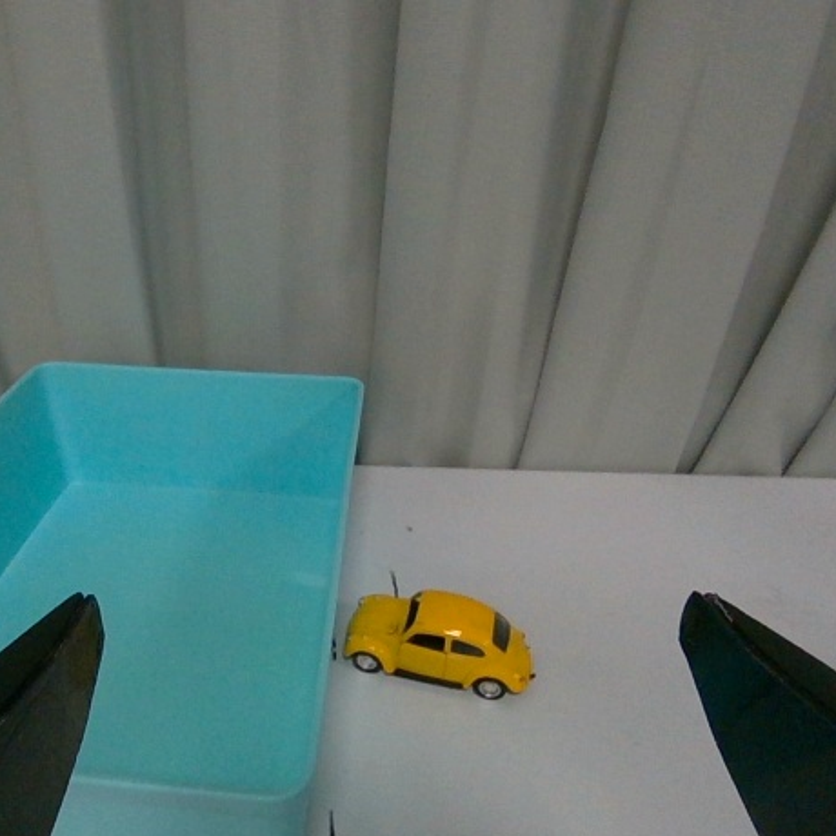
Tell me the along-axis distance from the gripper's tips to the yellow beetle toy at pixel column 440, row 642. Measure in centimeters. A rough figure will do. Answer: 21 centimeters
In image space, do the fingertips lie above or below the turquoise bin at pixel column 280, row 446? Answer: Below
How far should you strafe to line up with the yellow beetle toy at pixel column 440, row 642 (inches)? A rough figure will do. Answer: 2 inches right
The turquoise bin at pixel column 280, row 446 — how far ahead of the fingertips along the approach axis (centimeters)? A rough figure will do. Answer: 39 centimeters
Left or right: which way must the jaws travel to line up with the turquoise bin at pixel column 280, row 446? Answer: Left
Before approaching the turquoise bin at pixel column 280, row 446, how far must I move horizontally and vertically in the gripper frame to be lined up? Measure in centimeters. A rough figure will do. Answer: 3 centimeters left, then 20 centimeters down
